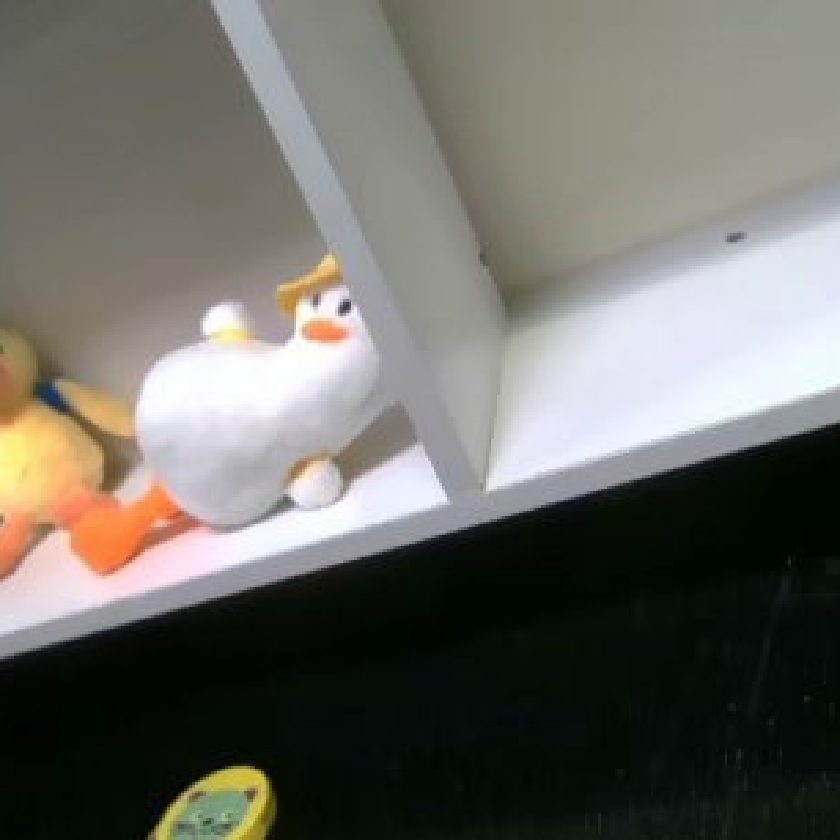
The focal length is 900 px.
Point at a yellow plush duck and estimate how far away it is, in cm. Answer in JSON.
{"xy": [20, 448], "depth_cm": 45.6}
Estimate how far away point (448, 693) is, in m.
0.37
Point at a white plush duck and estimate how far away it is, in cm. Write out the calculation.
Pixel: (251, 410)
Edge pixels: (181, 349), (255, 517)
Size in pixels = √((255 - 181)² + (517 - 349)²) = 184 px
Real size ≈ 7.4 cm
Distance from the camera = focal length × real size / size in pixels = 900 × 7.4 / 184 = 36.2 cm
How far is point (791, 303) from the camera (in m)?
0.33
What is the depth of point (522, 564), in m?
0.42
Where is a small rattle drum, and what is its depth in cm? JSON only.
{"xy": [210, 835], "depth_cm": 34.3}
